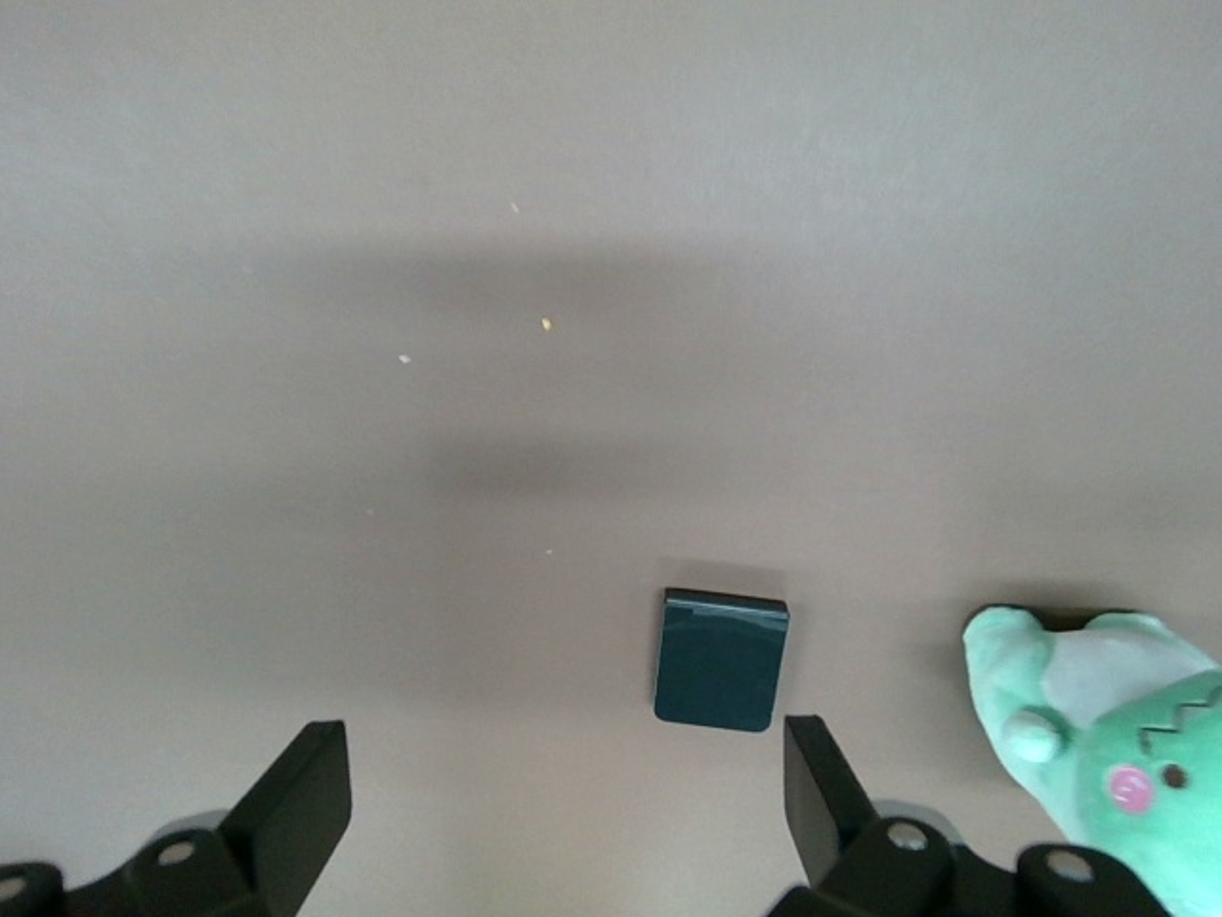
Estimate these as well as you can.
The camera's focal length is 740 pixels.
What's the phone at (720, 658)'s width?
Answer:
roughly 0.070 m
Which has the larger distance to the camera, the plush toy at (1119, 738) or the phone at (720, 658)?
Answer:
the phone
